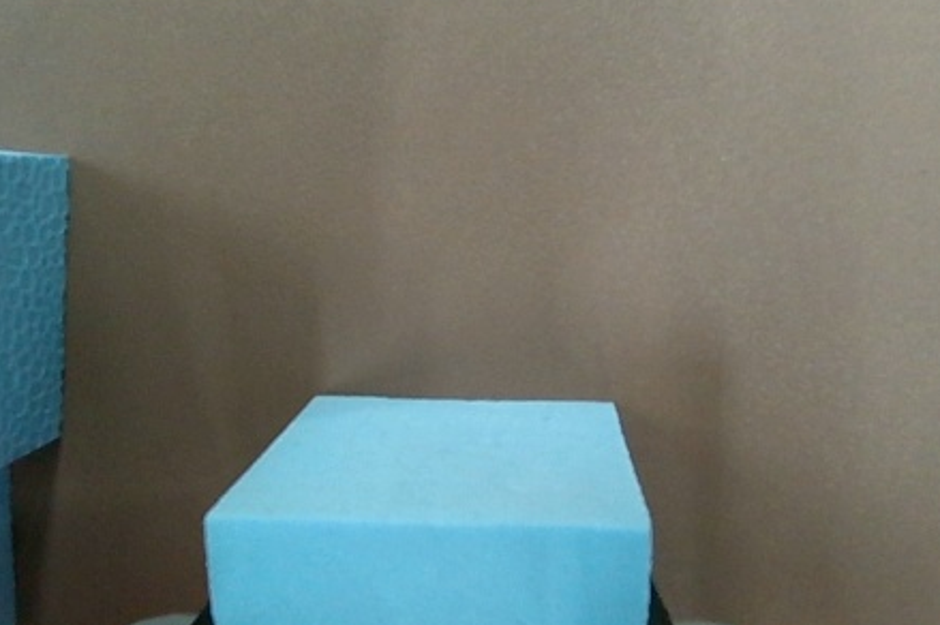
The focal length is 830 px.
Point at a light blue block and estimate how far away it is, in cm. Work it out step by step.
Pixel: (429, 568)
Edges: (213, 595), (647, 595)
Span in pixels = 647 - 213 = 434 px
Physical span ~ 5.6 cm
Distance from the camera = focal length * physical span / span in pixels = 830 * 5.6 / 434 = 10.7 cm
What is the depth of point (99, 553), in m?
0.178
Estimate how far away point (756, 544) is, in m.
0.167
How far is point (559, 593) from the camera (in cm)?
10.6
